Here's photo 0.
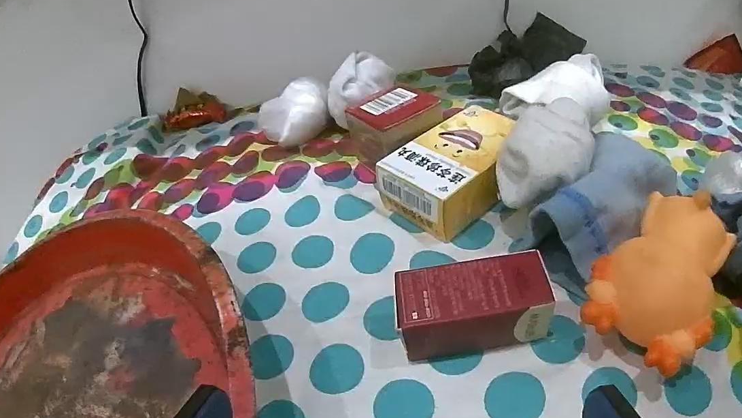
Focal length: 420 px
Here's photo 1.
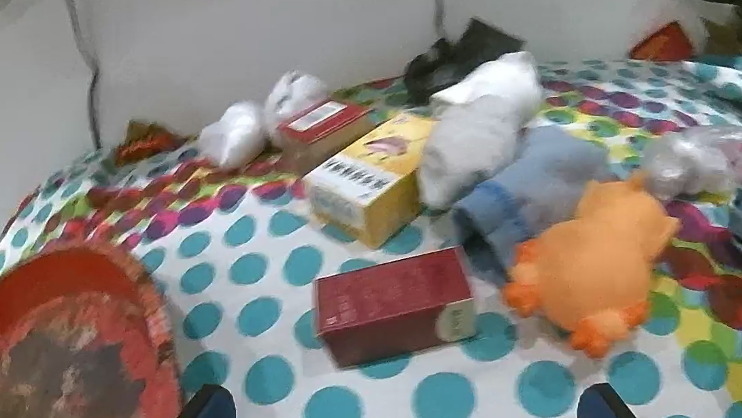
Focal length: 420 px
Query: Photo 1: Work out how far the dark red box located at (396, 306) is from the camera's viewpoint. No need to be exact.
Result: 16 centimeters
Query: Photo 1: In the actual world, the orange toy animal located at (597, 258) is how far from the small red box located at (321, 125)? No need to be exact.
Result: 17 centimeters
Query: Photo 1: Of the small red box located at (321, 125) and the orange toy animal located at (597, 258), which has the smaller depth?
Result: the orange toy animal
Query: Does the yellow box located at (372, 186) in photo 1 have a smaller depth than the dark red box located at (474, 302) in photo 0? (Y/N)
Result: N
